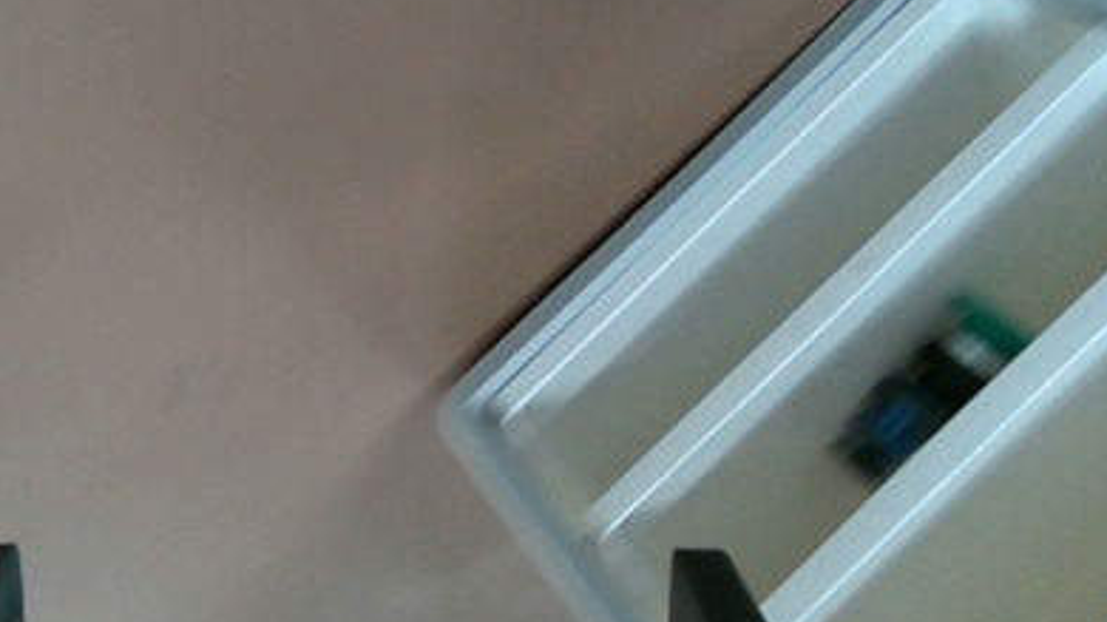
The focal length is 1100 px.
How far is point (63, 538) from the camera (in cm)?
40.8
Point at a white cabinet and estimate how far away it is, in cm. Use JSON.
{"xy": [634, 566], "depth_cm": 36.8}
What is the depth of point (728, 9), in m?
0.418
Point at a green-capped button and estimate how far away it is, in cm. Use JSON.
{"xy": [932, 384], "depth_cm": 40.6}
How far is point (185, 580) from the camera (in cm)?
44.4
